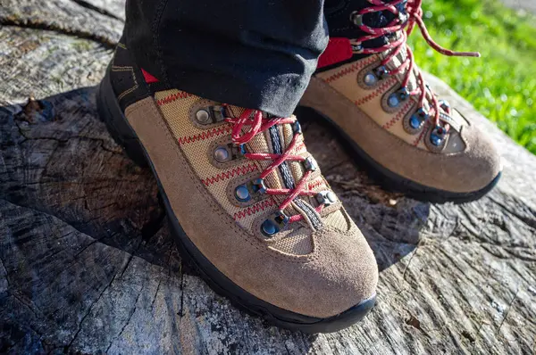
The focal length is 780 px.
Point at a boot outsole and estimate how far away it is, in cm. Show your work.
Position in the image: (196, 255)
Edge pixels: (96, 94), (314, 333)
Size in pixels = sqrt((314 - 96)^2 + (333 - 94)^2) = 323 px
Physical size: about 23.1 cm
Distance from the camera = focal length * physical size / size in pixels = 780 * 23.1 / 323 = 55.8 cm
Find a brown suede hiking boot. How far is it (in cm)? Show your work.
Position in the image: (245, 202)
Edge pixels: (111, 63), (360, 317)
Size in pixels = sqrt((360 - 111)^2 + (317 - 63)^2) = 356 px
Physical size: about 25.7 cm
Distance from the camera = focal length * physical size / size in pixels = 780 * 25.7 / 356 = 56.3 cm
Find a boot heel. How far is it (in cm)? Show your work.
Position in the image: (118, 122)
Edge pixels: (99, 85), (142, 167)
Size in pixels = sqrt((142 - 99)^2 + (167 - 85)^2) = 93 px
Physical size: about 7.5 cm
Distance from the camera = focal length * physical size / size in pixels = 780 * 7.5 / 93 = 62.9 cm
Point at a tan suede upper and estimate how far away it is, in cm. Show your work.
Position in the image: (234, 226)
Edge pixels: (127, 110), (354, 304)
Size in pixels = sqrt((354 - 127)^2 + (304 - 110)^2) = 299 px
Physical size: about 21.4 cm
Distance from the camera = focal length * physical size / size in pixels = 780 * 21.4 / 299 = 55.8 cm
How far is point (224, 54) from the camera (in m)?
0.52
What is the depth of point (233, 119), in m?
0.56
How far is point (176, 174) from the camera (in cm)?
57.8
